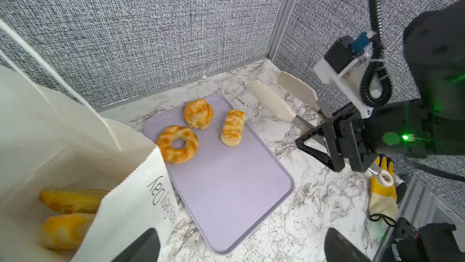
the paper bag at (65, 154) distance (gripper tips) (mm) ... 365
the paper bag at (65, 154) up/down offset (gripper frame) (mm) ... 68 down
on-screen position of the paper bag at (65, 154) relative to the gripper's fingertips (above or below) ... above
